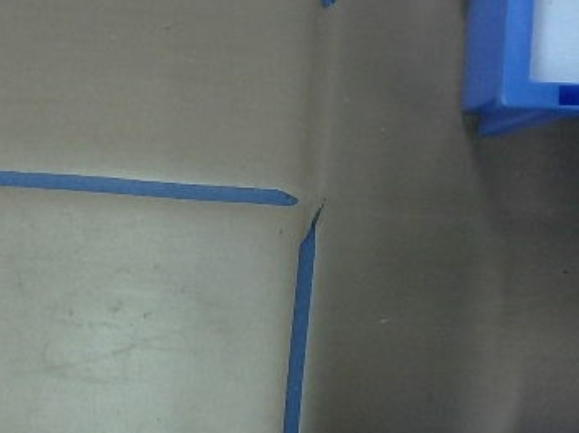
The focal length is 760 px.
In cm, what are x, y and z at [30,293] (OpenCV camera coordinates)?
(-16.9, 5.0, 48.5)

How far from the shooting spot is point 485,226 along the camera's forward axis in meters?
0.48

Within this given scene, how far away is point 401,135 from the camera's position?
48.4cm

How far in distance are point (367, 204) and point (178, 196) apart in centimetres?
11.9

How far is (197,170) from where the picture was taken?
19.05 inches

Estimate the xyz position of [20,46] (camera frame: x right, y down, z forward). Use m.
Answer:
(-0.171, -0.108, 0.482)

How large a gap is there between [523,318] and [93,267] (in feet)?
0.90

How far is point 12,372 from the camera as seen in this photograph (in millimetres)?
486

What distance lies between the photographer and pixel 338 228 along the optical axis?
0.48 metres

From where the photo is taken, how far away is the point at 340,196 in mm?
484

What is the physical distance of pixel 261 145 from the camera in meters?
0.48

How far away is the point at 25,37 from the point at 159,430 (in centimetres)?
26.8

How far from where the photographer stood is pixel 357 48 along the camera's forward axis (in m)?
0.48

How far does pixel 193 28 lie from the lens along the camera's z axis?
48.2 centimetres

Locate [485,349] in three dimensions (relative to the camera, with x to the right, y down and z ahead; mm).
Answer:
(123, 84, 487)

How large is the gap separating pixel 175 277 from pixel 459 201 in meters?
0.18

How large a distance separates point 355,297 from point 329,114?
116 mm
